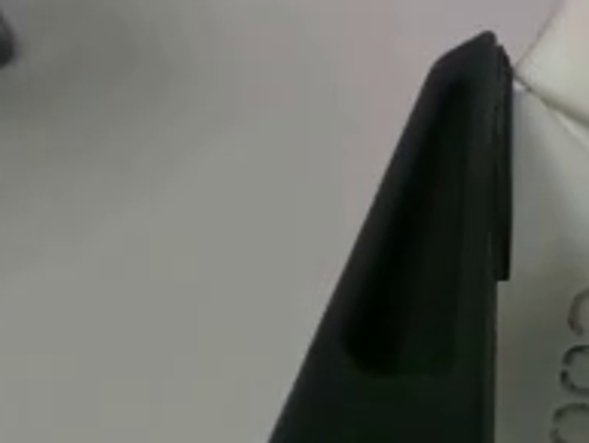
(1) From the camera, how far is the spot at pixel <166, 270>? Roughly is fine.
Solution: It's 29 cm away.
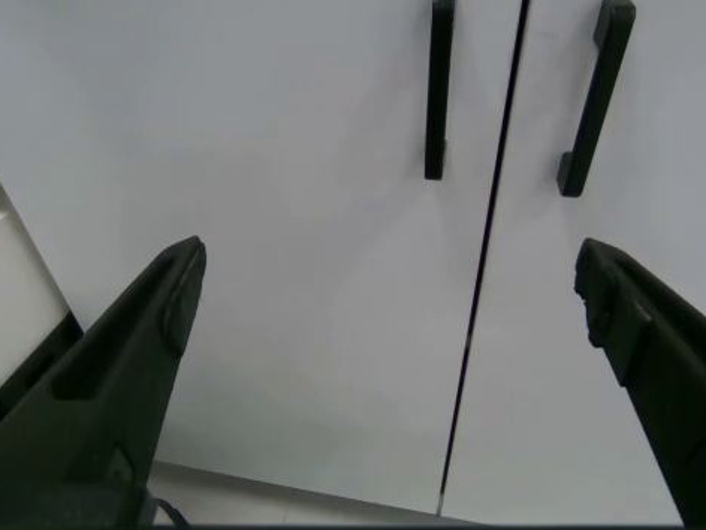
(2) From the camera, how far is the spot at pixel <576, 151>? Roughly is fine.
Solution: It's 27 cm away.
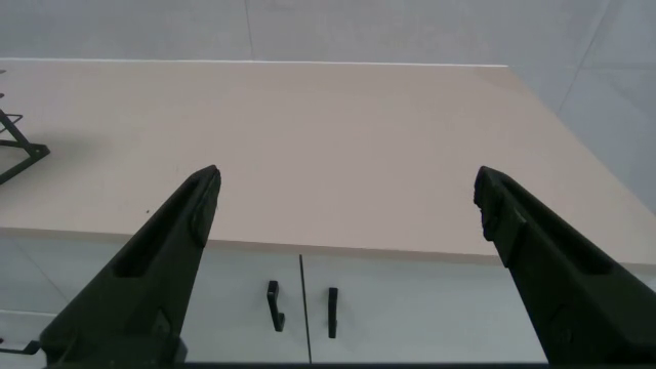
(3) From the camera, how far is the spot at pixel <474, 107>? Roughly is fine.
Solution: It's 59 cm away.
